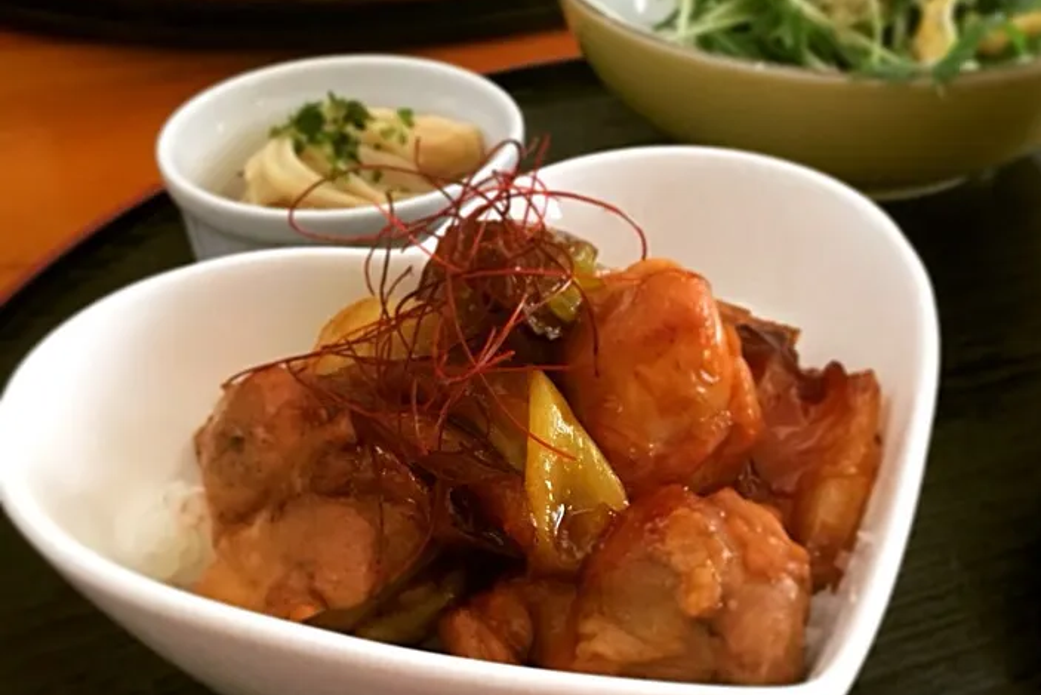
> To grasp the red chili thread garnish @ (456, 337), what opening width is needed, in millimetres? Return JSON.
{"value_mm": 66}
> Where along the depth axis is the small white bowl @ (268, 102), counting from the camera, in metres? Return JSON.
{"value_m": 0.506}
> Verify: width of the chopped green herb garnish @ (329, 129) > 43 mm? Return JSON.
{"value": false}
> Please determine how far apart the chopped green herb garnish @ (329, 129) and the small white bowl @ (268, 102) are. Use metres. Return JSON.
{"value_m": 0.023}
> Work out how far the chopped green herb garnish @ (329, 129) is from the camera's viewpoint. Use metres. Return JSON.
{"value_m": 0.492}
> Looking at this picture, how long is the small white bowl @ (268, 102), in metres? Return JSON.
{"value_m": 0.077}
